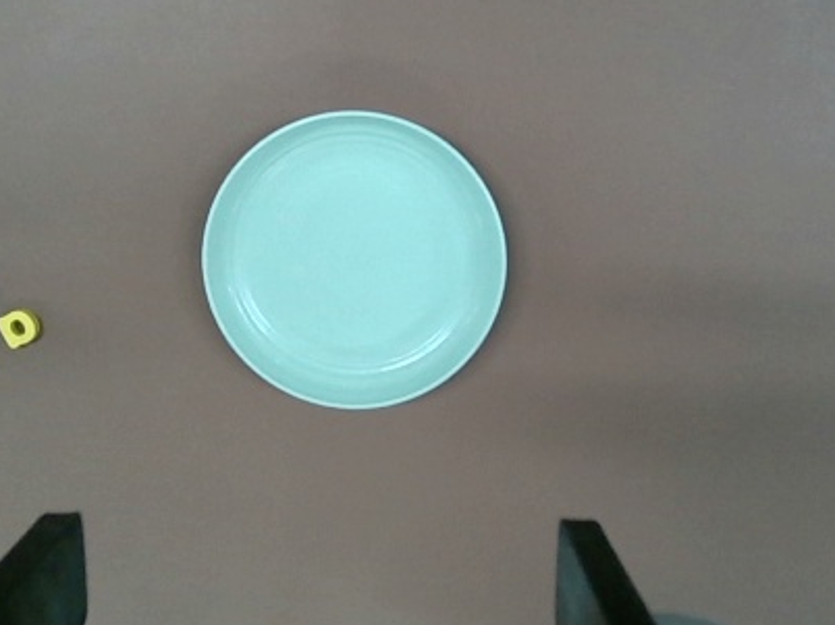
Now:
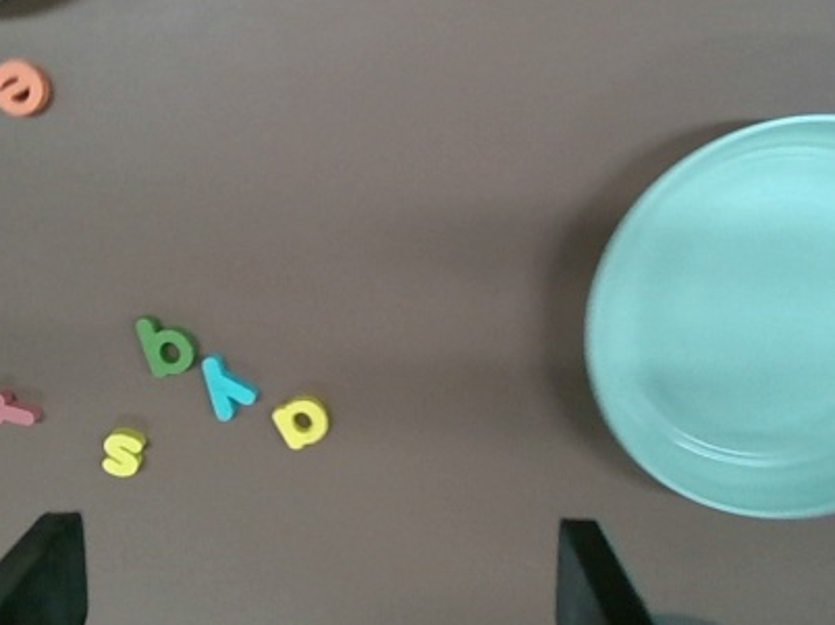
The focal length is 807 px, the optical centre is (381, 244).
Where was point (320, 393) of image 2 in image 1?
[31, 306]
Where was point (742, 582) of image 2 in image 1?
[347, 466]
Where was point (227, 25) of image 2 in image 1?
out of view
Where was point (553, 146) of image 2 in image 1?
[190, 129]
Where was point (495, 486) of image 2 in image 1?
[160, 383]
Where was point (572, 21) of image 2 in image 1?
[199, 40]
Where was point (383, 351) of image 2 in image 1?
[76, 277]
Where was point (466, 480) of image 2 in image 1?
[139, 378]
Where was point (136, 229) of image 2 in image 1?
out of view
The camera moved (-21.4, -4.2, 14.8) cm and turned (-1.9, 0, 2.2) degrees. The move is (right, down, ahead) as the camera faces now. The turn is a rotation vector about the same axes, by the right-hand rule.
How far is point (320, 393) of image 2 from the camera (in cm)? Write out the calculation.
Match in image 1: (31, 306)
Lens distortion: small
With the camera's turn undone = (31, 306) rotated by (1.9, 0, -2.2) degrees = (34, 292)
Disparity in x = 34 - 320 = -286 px
Pixels from centre = 34 - 381 = -347 px
Depth = (focal length * move right - pixels from centre * move ahead) / disparity = (807 * (-21.4) - (-347) * 14.8) / (-286) = (-17269.8 - (-5135.6)) / (-286) = -12134.2 / (-286) = 42.4 cm
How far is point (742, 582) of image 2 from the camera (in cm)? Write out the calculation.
Match in image 1: (347, 466)
Lens distortion: small
With the camera's turn undone = (347, 466) rotated by (1.9, 0, -2.2) degrees = (355, 439)
Disparity in x = 355 - 742 = -387 px
Pixels from centre = 355 - 381 = -26 px
Depth = (focal length * move right - pixels from centre * move ahead) / disparity = (807 * (-21.4) - (-26) * 14.8) / (-387) = (-17269.8 - (-384.8)) / (-387) = -16885 / (-387) = 43.6 cm
